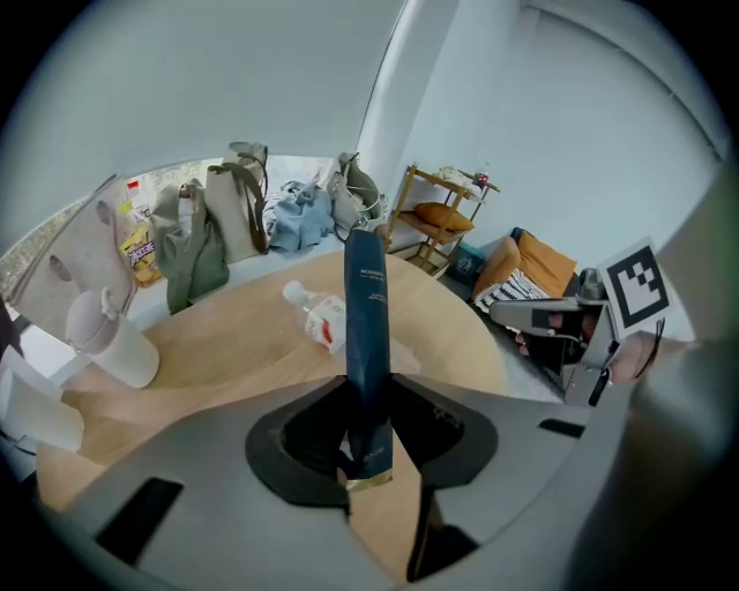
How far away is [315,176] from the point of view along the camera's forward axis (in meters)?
0.529

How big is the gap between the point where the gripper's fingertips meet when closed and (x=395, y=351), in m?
0.117

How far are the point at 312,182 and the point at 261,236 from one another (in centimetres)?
26.5

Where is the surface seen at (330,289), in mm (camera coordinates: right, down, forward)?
(-70, -8, 335)

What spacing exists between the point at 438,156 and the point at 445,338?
967 millimetres

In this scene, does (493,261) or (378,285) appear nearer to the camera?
(378,285)

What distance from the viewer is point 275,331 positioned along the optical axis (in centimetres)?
24.3

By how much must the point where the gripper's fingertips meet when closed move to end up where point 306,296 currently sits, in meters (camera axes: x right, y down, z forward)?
(-0.095, -0.049, 0.133)

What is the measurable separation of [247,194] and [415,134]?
25.66 inches

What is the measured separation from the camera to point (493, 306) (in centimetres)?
18.2

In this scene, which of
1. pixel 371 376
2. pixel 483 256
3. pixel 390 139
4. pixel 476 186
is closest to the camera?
pixel 371 376

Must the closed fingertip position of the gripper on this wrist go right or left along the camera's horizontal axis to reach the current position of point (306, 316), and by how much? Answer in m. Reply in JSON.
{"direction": "left", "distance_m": 0.090}

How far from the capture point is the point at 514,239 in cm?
112.1

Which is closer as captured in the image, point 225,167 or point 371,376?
point 371,376

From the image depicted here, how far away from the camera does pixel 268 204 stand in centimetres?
54.6

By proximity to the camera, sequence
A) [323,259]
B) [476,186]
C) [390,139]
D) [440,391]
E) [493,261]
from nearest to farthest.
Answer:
[440,391], [323,259], [390,139], [476,186], [493,261]

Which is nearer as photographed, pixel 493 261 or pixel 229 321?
pixel 229 321

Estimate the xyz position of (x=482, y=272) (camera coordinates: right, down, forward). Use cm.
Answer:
(89.3, -15.8, 120.8)

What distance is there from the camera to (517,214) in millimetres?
1087

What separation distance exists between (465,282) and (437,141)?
3.703ft

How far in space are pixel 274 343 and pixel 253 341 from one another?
0.102 ft

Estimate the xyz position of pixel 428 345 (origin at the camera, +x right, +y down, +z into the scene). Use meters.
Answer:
(0.114, 0.097, 0.304)

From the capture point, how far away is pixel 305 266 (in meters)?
0.363

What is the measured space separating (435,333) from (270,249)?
483 mm

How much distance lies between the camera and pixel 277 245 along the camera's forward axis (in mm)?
444

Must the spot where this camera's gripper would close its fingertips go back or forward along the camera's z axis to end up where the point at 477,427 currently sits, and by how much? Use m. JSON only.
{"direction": "back", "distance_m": 0.066}

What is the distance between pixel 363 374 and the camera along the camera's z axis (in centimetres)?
9.6
